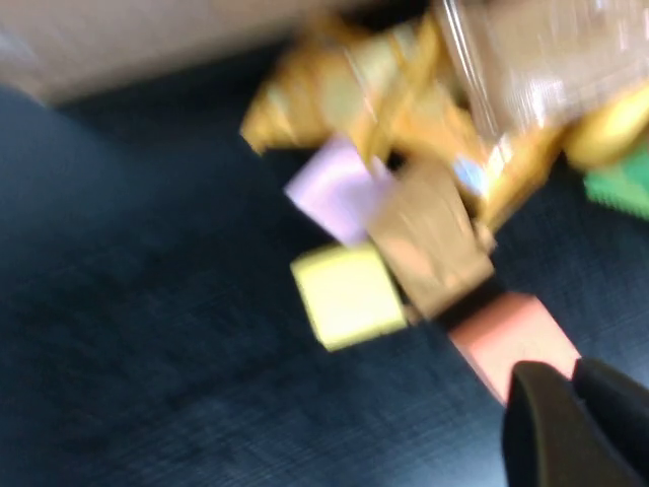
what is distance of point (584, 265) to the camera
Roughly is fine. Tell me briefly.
Looks like 28 centimeters.
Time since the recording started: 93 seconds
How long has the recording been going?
93 seconds
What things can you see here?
Colored blocks, shiny wrapped packets, a green item, gripper fingers
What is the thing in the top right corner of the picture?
It looks like a shiny, brownish wrapped packet.
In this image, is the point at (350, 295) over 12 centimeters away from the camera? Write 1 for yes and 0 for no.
1
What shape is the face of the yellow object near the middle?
Roughly square
